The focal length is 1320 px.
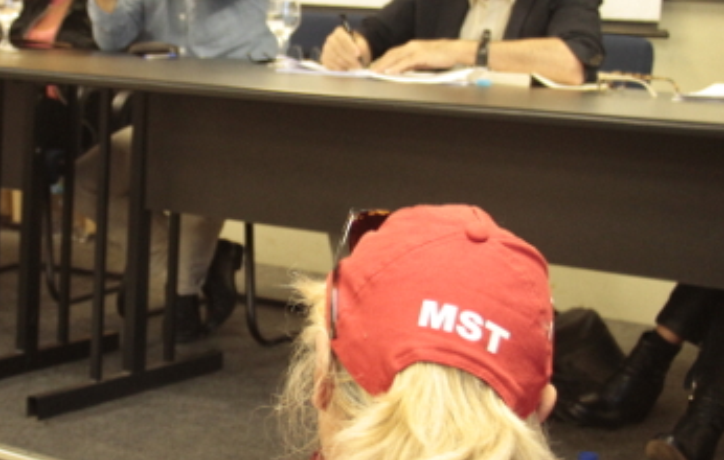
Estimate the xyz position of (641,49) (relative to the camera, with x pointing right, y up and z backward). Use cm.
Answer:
(69, 45, -338)

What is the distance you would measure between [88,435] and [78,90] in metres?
1.03

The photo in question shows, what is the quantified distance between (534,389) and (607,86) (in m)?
2.14

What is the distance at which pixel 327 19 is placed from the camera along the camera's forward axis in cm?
385

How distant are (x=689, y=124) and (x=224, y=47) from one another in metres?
1.81

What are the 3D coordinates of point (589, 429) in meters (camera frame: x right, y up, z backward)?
(0.45, -0.40, -2.73)

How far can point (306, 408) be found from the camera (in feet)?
2.89

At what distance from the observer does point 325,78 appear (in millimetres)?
2620

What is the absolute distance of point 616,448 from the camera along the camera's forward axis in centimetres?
262

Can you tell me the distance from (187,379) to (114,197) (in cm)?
75

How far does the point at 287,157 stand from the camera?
257cm

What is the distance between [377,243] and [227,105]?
1.93m

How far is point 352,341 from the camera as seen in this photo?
0.73 meters

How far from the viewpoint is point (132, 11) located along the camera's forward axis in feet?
11.7

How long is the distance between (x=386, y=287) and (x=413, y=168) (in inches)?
66.9

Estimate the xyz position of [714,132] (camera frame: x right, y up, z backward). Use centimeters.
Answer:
(50, 14, -196)

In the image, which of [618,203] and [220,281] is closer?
[618,203]

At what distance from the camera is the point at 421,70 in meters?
2.92

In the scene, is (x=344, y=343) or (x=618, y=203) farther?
(x=618, y=203)

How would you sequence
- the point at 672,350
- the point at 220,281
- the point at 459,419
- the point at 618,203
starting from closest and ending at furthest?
the point at 459,419, the point at 618,203, the point at 672,350, the point at 220,281

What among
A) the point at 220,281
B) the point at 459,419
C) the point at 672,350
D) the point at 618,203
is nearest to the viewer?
the point at 459,419

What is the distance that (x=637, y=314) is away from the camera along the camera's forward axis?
12.6 feet

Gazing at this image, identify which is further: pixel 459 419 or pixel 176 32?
pixel 176 32
